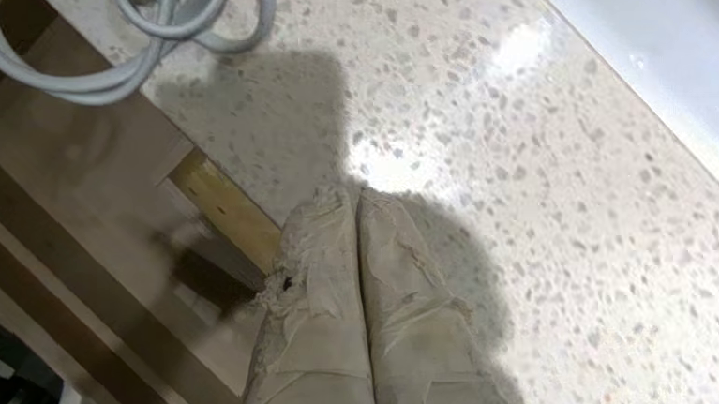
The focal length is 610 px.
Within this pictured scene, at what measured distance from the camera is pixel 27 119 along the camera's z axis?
2.342 feet

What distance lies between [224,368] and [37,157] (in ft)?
1.16

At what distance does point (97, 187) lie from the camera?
73.1 centimetres

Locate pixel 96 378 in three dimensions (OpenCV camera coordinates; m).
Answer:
(-0.282, 0.189, 0.612)

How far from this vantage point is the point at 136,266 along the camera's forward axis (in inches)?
28.96

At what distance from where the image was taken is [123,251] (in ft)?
2.41

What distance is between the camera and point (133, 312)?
0.72m

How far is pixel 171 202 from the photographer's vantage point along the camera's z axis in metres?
0.74

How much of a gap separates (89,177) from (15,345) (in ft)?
1.01

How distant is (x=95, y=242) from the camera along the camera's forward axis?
72.3 cm

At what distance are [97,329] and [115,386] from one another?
0.08 metres

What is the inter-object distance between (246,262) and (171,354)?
0.489 ft

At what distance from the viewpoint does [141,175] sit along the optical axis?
28.85 inches

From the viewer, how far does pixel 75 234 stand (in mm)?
728

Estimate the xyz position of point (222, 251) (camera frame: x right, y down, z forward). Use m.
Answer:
(-0.170, 0.062, 0.740)

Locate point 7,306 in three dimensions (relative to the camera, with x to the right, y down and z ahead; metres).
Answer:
(-0.370, 0.109, 0.595)
